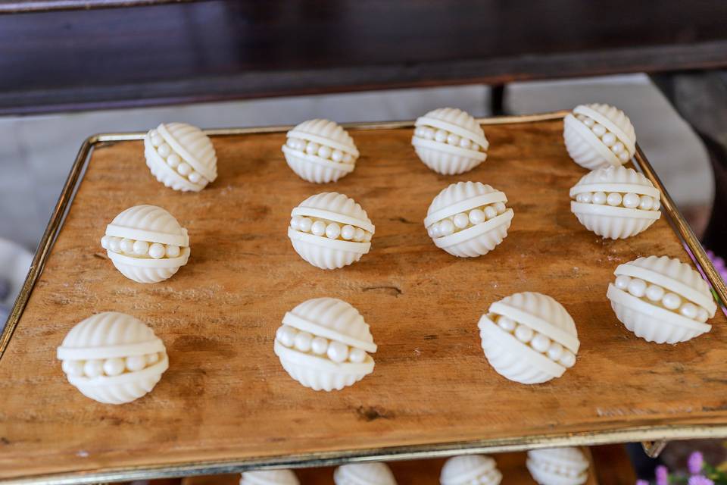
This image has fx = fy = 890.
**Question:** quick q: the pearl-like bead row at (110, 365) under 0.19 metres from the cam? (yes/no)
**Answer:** No

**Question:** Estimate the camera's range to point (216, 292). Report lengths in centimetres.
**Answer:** 38.8 centimetres

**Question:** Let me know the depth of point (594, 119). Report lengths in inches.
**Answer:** 16.6 inches

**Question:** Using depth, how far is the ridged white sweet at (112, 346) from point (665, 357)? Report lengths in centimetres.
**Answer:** 21.9 centimetres

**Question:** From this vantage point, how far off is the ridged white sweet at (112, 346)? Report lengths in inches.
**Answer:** 13.4 inches

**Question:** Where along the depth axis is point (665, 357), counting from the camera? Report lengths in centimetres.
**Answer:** 36.0 centimetres

